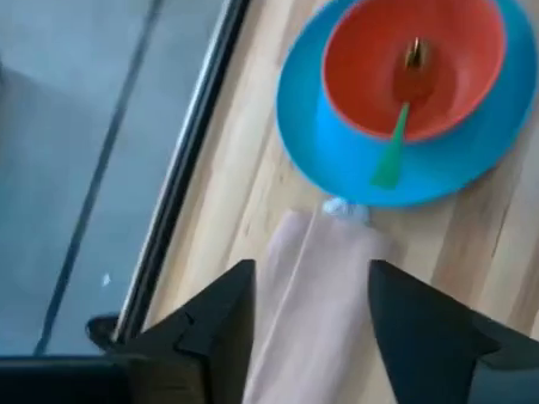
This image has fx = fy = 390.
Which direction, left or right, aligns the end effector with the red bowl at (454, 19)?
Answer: Confirmed: right.
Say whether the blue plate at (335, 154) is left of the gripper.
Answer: no
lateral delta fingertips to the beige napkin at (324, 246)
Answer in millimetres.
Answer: Should be 31 millimetres right.
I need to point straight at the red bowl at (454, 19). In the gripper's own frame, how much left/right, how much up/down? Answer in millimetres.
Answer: You'd move 147 millimetres right and 102 millimetres up.
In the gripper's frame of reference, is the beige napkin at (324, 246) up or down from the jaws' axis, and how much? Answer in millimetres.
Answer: The gripper should go 116 millimetres down.
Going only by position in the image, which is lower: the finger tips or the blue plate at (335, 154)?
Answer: In the image, the finger tips appear lower than the blue plate at (335, 154).
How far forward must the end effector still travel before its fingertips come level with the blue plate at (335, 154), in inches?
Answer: 12.6 inches or so.
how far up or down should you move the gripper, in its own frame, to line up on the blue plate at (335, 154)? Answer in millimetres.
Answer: Move 29 millimetres down.
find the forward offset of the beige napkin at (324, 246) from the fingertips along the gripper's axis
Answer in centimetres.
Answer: 27.2 centimetres or so.
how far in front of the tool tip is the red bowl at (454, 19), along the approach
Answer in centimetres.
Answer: Around 30.1 centimetres to go.
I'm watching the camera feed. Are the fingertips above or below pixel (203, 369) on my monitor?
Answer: The fingertips appear above pixel (203, 369) in the picture.
